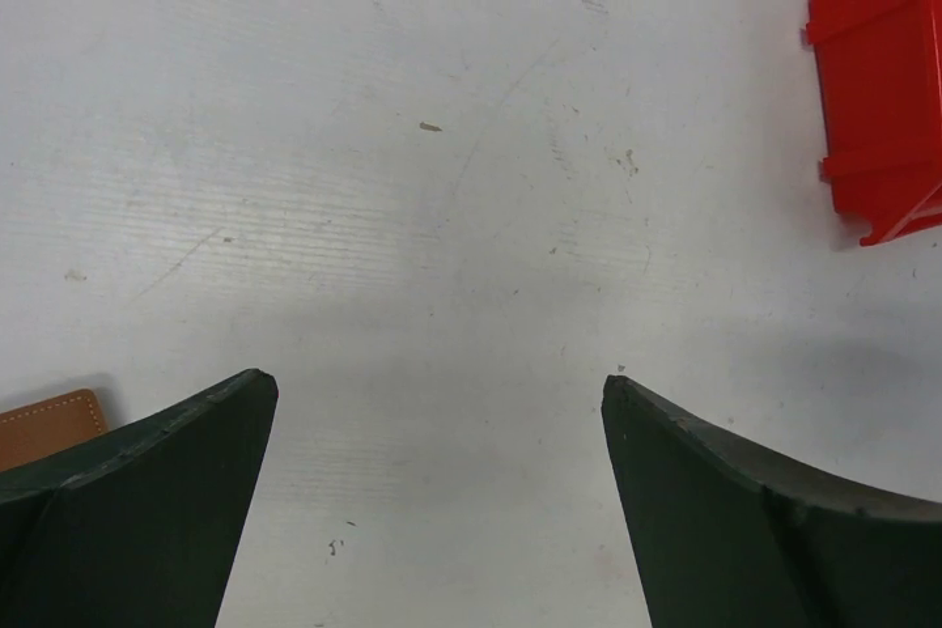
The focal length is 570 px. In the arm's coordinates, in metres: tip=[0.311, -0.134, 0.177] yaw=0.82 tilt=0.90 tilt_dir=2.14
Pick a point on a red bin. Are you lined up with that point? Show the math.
Red bin: pixel (913, 55)
Where the gripper would land if lowered straight down: (356, 343)
Offset right in the picture ≈ 0.308 m
Offset up in the picture ≈ 0.167 m
Picture right, in the arm's axes = (cos(yaw), sin(yaw)) = (cos(0.82), sin(0.82)) = (0.682, 0.731)
Picture up, in the arm's axes = (-sin(yaw), cos(yaw)) = (-0.731, 0.682)
Move = offset right × picture right + offset up × picture up = 0.308 × (0.682, 0.731) + 0.167 × (-0.731, 0.682) = (0.088, 0.339) m
Target = tip + move = (0.311, -0.134) + (0.088, 0.339) = (0.399, 0.205) m
Length of the move = √(0.088² + 0.339²) = 0.350 m
Lined up (within 0.02 m)? 0.350 ≥ 0.02, so no
